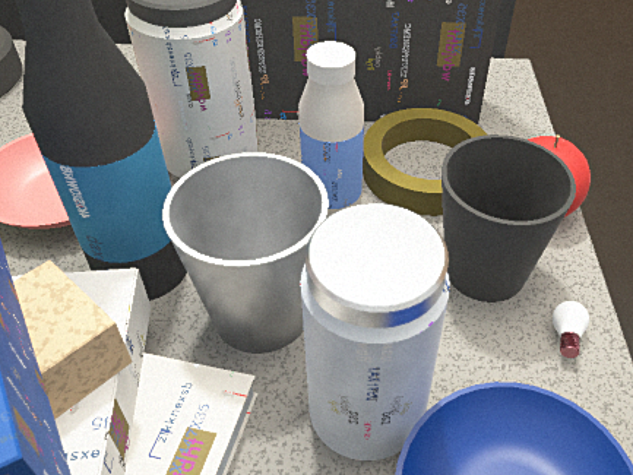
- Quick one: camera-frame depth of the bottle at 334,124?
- Approximately 407 mm
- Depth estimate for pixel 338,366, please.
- Approximately 284 mm
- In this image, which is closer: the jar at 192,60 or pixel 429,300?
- Pixel 429,300
